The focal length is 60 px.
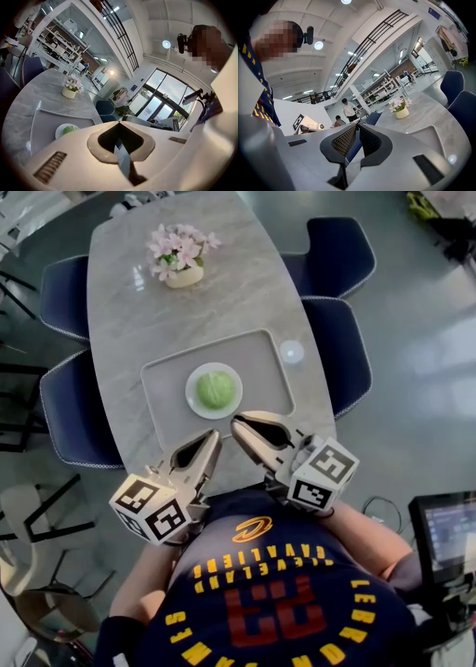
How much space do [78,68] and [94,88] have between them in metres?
2.21

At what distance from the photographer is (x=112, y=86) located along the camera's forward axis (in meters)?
4.24

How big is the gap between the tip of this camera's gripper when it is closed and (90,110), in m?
0.54

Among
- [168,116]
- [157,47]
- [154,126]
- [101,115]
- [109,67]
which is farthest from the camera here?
[109,67]

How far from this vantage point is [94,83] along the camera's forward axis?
5.67 metres

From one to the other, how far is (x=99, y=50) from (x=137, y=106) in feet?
16.71

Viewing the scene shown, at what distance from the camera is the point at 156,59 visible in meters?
3.35

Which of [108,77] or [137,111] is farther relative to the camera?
[108,77]

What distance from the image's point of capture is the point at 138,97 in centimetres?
369.2

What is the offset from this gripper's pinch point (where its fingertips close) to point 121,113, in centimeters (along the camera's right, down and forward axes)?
(16.4, 108.7, 318.4)

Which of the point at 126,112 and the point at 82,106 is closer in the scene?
the point at 82,106

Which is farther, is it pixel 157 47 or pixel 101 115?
pixel 157 47

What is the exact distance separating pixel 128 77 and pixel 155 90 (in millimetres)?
2192

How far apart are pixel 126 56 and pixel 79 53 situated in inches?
92.63

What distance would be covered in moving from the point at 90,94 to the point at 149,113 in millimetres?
3799

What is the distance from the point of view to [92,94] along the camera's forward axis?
3.51m

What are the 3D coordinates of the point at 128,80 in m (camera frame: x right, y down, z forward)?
(0.804, -1.116, 4.289)

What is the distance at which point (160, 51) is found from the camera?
10.885 ft

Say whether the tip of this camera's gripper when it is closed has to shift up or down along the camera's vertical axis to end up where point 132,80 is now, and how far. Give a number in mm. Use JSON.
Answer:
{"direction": "up", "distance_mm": 1075}

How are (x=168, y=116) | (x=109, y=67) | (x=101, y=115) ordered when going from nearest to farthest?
(x=101, y=115) < (x=168, y=116) < (x=109, y=67)

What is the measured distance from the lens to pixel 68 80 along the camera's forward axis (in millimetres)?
355

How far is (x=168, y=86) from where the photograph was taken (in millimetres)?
2991

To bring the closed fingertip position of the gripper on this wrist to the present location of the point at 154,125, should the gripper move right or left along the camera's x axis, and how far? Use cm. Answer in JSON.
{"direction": "right", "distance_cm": 9.5}

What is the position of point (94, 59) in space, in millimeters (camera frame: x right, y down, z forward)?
(-2630, -3809, 5259)

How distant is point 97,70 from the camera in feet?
19.38

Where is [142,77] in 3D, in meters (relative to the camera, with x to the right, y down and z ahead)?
(1.797, -1.243, 3.867)

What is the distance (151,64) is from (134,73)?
1625 mm
